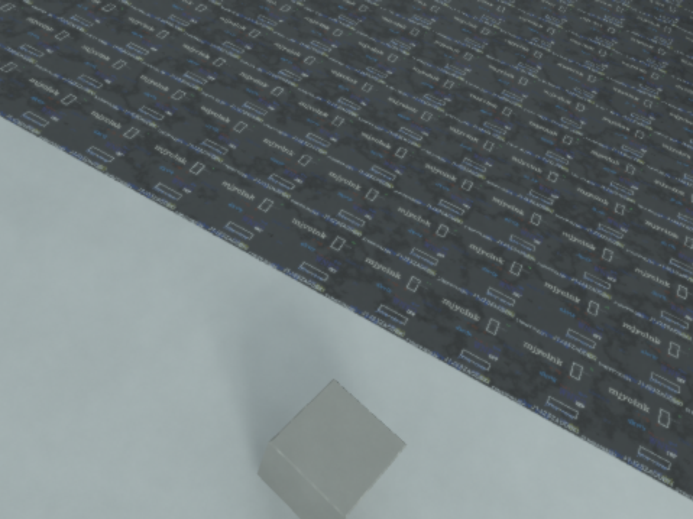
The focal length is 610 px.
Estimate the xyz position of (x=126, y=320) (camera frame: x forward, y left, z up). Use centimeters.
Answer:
(29.5, 11.0, -3.0)

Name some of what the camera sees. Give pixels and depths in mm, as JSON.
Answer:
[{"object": "cube", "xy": [329, 456], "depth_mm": 236}]

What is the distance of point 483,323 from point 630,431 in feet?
0.989

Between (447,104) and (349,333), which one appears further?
(447,104)

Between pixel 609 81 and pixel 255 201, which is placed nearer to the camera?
pixel 255 201

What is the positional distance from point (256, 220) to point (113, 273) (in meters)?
0.877

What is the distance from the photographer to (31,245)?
30.7cm

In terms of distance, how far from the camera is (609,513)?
0.294 m

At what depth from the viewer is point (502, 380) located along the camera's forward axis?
1088mm

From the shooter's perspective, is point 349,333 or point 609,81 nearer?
point 349,333

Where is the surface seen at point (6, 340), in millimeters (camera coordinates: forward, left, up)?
(274, 160, -38)

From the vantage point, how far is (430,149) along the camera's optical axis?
1.432 metres

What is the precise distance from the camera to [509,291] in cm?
122.0

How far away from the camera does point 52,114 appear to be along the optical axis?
4.023 feet

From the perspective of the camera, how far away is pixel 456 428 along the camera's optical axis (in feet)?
0.991

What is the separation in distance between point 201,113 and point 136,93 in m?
0.153

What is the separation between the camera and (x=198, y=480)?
0.257m

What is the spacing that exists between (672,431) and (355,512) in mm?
1031
